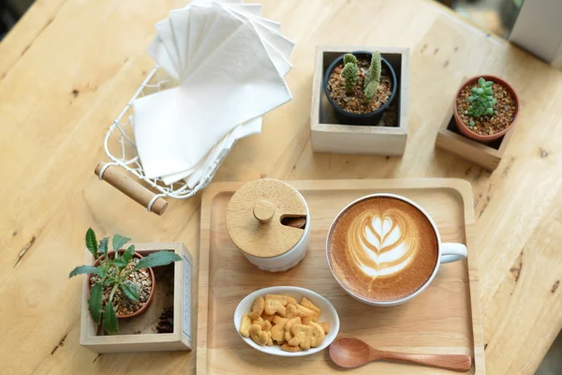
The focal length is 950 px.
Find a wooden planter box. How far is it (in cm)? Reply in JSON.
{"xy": [149, 320], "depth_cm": 91.8}
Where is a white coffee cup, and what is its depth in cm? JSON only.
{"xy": [442, 255], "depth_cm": 88.7}
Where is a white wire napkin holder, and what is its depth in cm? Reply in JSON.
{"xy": [132, 161], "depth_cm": 95.6}
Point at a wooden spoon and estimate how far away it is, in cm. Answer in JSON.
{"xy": [367, 354], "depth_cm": 90.5}
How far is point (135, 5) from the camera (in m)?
1.03
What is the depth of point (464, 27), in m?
1.00
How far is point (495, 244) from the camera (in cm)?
94.4
